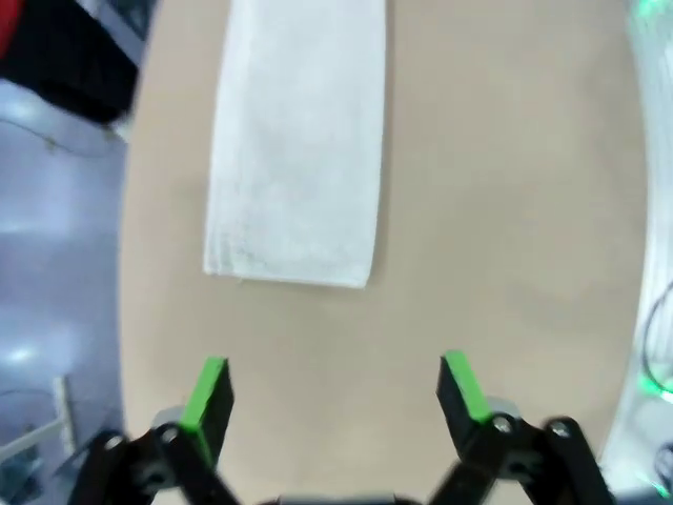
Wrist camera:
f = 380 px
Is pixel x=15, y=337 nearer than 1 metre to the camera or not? Nope
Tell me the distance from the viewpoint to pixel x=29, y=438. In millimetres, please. 1218 millimetres
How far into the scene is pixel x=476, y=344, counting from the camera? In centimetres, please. 35.4 centimetres
